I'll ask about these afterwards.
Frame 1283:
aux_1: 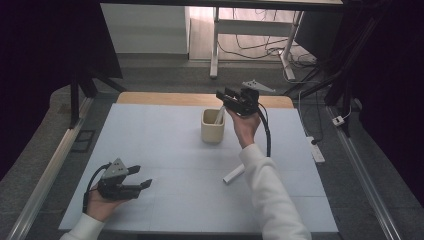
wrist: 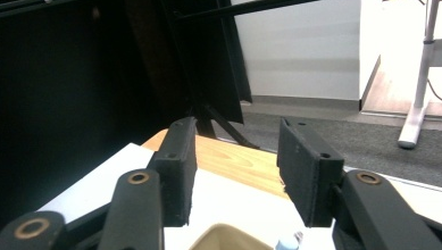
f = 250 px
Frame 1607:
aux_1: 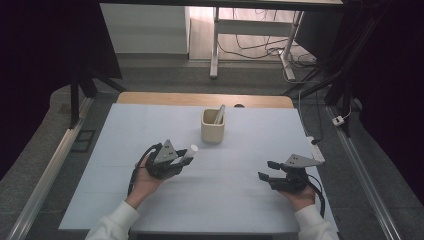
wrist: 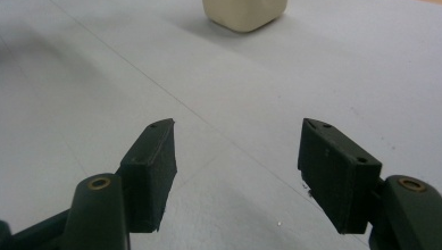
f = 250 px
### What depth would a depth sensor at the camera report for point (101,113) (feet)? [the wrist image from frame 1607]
About 0.7 feet from the camera.

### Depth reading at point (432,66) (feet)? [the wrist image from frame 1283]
Maybe 4.1 feet.

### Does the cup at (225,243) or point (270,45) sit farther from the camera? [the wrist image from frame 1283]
That would be point (270,45).

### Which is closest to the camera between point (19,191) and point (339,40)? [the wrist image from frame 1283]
Point (19,191) sits closer.

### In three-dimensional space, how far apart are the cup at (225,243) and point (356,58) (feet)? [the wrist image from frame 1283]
It comes to 4.9 feet.

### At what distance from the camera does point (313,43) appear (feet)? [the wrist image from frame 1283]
I'd say 4.8 feet.

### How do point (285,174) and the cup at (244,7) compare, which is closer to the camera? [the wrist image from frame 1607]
Point (285,174).

